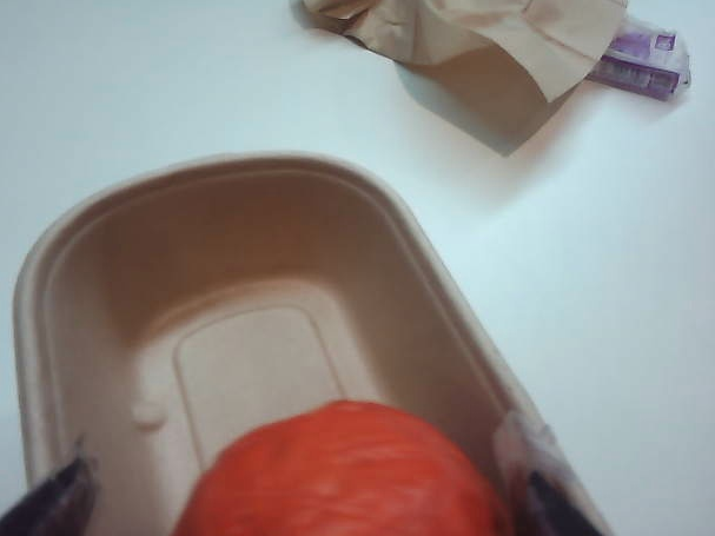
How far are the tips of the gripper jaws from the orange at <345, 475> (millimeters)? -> 9
